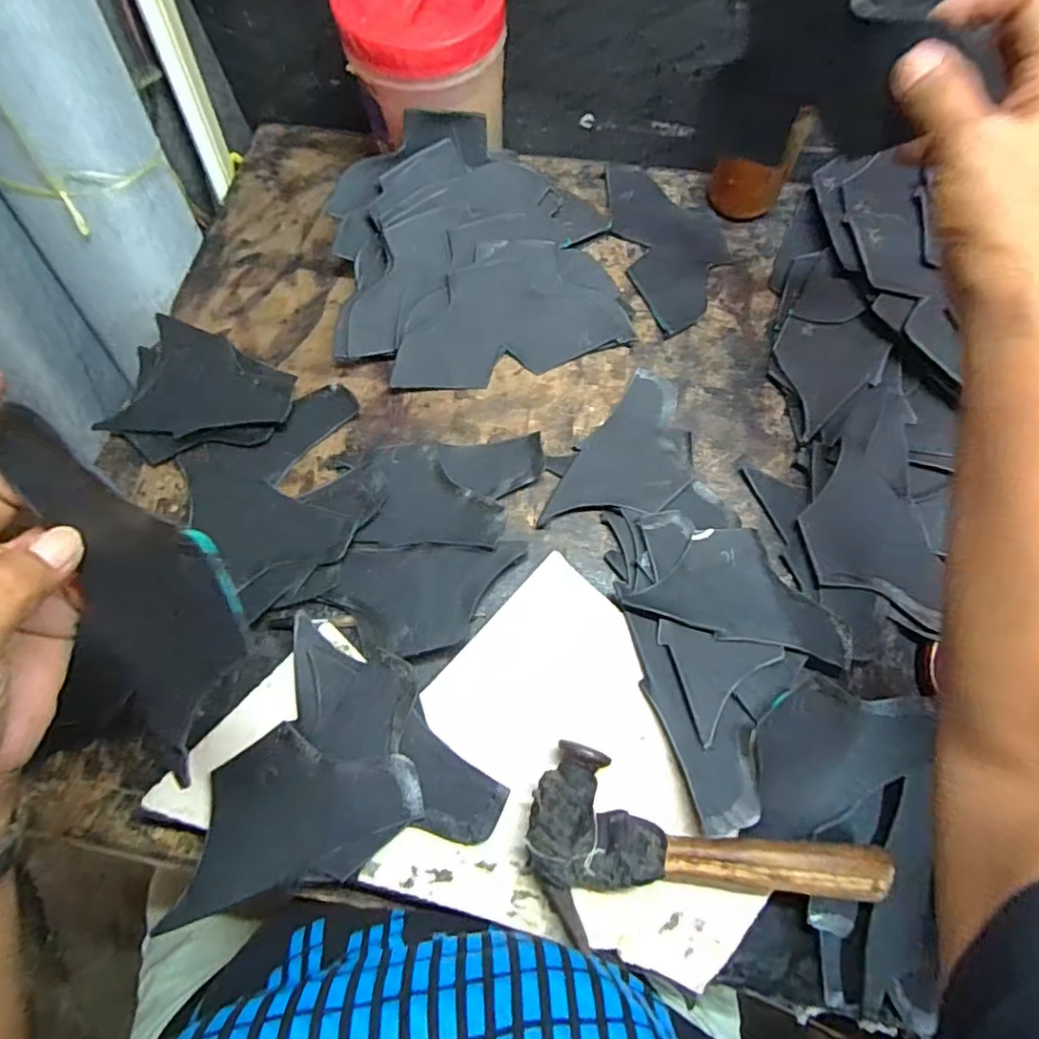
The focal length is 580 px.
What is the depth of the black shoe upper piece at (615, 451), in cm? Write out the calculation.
Edge pixels: (657, 378), (542, 526)
True span across the line of sight ≈ 13.9 cm
Span in the image = sqrt((657 - 542)^2 + (526 - 378)^2) = 187 px
Depth = focal length * true span / span in the image = 580 * 13.9 / 187 = 43.1 cm
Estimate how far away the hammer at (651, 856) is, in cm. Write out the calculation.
Edge pixels: (539, 781), (882, 900)
True span across the line of sight ≈ 19.3 cm
Span in the image = sqrt((882 - 539)^2 + (900 - 781)^2) = 363 px
Depth = focal length * true span / span in the image = 580 * 19.3 / 363 = 30.8 cm
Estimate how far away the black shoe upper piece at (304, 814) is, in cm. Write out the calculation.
Edge pixels: (158, 931), (412, 767)
True span across the line of sight ≈ 17.1 cm
Span in the image = sqrt((412 - 158)^2 + (931 - 767)^2) = 302 px
Depth = focal length * true span / span in the image = 580 * 17.1 / 302 = 32.8 cm
